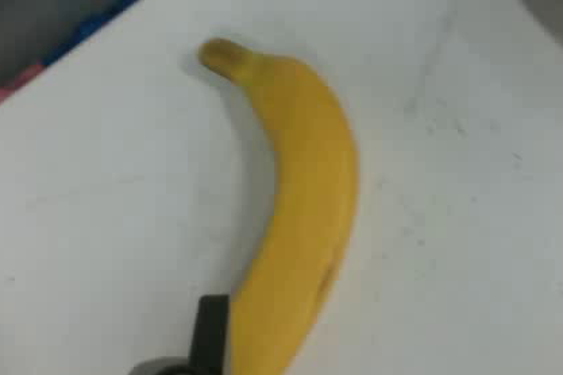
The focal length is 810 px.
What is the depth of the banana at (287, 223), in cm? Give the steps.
True size ≈ 14.4 cm
Edge pixels: (274, 54), (297, 351)
Apparent size = √((297 − 274)² + (351 − 54)²) = 298 px
Depth = focal length × true size / apparent size = 810 × 14.4 / 298 = 39.1 cm
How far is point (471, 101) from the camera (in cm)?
40.8
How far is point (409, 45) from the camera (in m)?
0.42
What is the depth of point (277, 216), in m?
0.39
